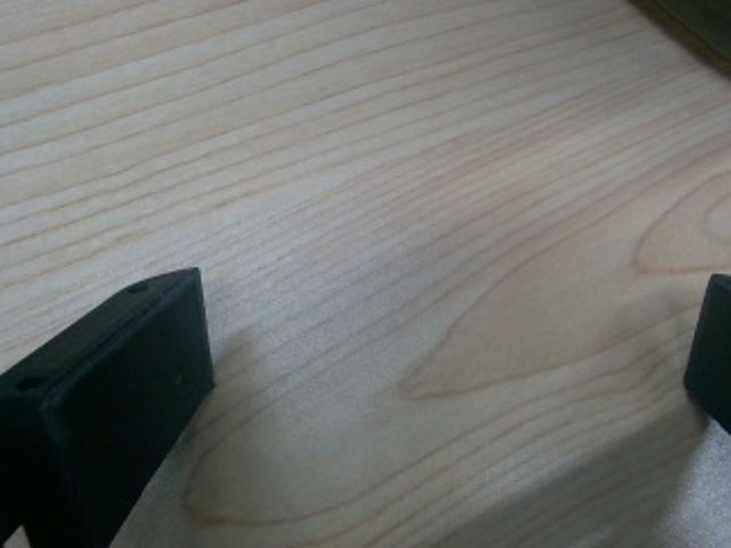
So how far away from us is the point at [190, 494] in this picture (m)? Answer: Roughly 0.090 m
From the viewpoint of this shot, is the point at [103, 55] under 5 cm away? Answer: No
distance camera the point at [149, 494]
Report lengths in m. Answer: Roughly 0.091 m
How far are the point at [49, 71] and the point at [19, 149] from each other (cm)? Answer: Roughly 2.6 cm
